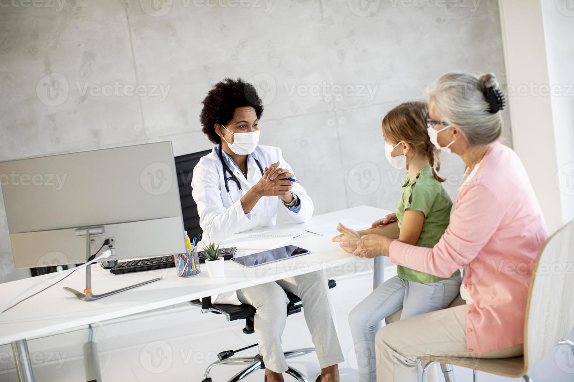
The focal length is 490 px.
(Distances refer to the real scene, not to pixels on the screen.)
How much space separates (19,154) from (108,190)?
2163 mm

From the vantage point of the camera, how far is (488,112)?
156cm

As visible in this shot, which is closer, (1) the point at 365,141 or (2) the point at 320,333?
(2) the point at 320,333

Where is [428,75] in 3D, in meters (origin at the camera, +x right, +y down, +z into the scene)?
(1.16, -0.95, 4.01)

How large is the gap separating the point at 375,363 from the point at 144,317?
2.41m

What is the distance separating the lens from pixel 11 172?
184 centimetres

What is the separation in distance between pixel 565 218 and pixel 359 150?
1634 mm

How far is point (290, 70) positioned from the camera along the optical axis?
3.81 metres

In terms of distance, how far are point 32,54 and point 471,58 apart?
3.38 metres

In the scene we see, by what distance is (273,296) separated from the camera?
7.02 ft

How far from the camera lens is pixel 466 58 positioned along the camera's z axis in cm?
404

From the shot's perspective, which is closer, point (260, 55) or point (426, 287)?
point (426, 287)

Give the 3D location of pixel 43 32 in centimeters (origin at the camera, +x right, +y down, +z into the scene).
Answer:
(-173, -113, 349)

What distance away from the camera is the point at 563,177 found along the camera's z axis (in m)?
3.71

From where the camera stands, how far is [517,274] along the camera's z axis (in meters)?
1.49

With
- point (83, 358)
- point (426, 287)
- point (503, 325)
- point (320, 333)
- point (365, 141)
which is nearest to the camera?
point (503, 325)

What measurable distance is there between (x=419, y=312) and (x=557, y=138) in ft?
8.32

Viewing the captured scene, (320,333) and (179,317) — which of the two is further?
(179,317)

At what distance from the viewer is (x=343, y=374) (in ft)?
8.55

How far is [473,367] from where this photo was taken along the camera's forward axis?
1.51 metres

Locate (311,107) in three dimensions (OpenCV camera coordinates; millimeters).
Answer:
(190, -661, 3879)

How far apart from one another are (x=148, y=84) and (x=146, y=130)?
13.4 inches

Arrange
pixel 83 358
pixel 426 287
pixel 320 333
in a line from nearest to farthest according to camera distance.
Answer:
pixel 426 287 → pixel 320 333 → pixel 83 358
